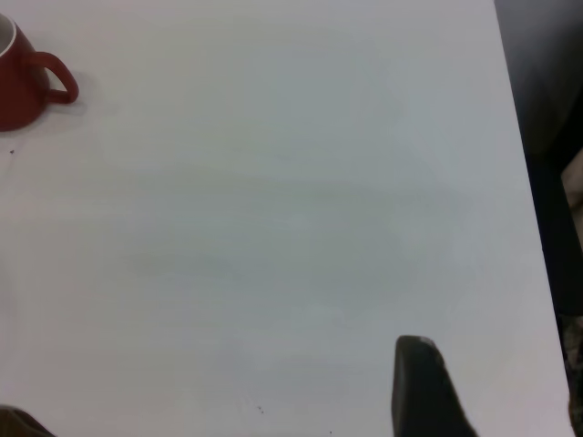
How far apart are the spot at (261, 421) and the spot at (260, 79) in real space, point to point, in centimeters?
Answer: 35.5
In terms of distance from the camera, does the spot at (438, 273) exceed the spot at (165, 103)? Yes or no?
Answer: No
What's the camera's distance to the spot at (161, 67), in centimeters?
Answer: 60.8
